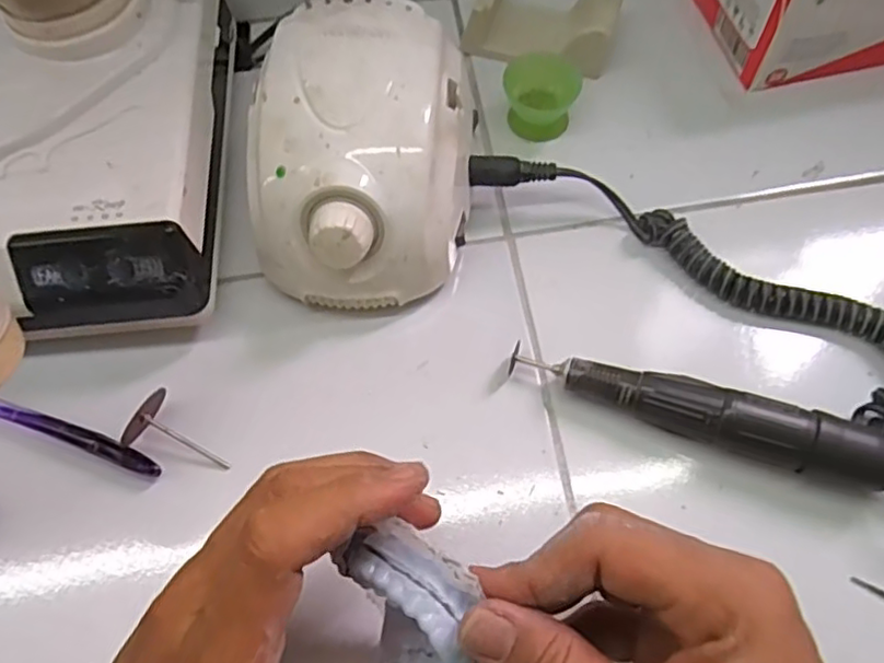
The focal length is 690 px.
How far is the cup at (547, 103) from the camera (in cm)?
39.4
